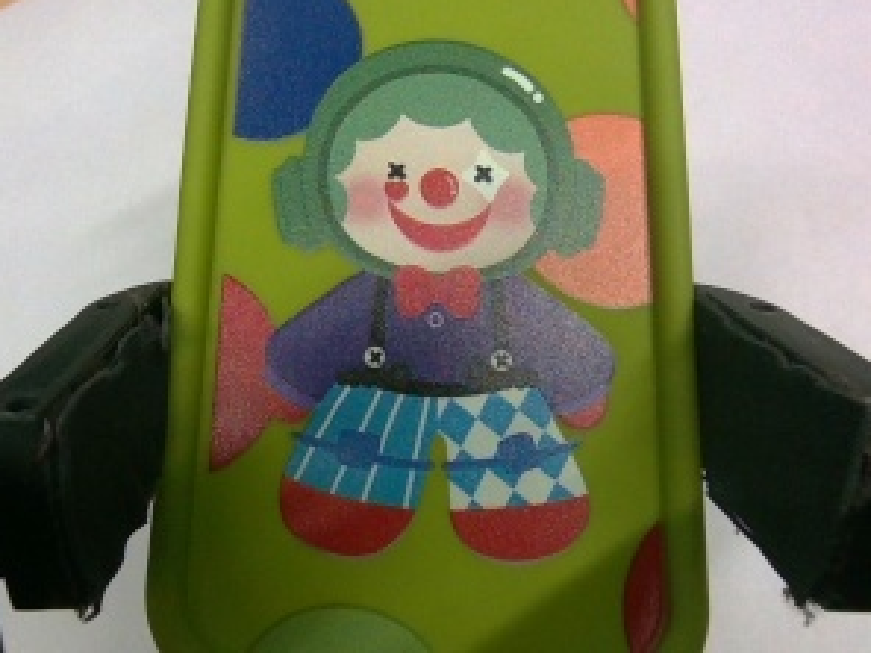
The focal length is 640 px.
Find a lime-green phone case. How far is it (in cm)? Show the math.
Pixel: (431, 495)
Edge pixels: (175, 300), (690, 300)
Span in pixels = 690 - 175 = 515 px
True span ≈ 6.8 cm
Distance = focal length × true span / span in pixels = 640 × 6.8 / 515 = 8.5 cm
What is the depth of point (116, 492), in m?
0.072
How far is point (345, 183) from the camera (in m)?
0.088
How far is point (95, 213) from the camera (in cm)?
22.9
